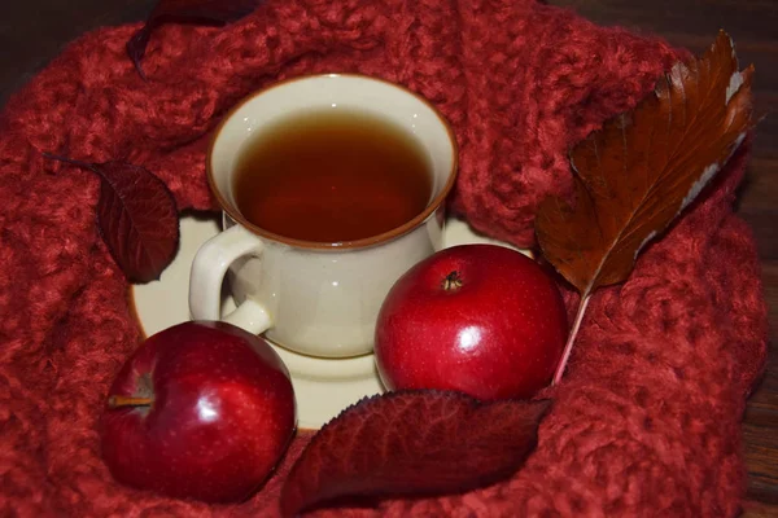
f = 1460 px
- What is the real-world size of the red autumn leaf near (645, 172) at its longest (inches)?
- 4.9 inches
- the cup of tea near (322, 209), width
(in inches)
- 3.4 inches
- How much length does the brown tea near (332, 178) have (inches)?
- 2.9 inches
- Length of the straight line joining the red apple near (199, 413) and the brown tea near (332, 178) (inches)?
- 5.3 inches
